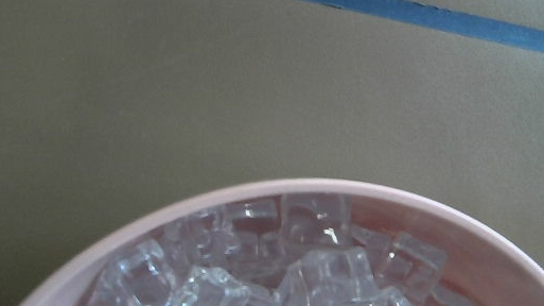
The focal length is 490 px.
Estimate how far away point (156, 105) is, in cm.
22.0
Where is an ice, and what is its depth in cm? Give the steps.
Pixel: (413, 264)
Endpoints: (400, 288), (422, 242)
Apparent span = sqrt((422 - 400)**2 + (288 - 242)**2) = 51 px
Real span ~ 2.0 cm
Depth = focal length * real span / apparent span = 490 * 2.0 / 51 = 19.2 cm
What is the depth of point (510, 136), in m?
0.241
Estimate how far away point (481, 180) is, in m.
0.241
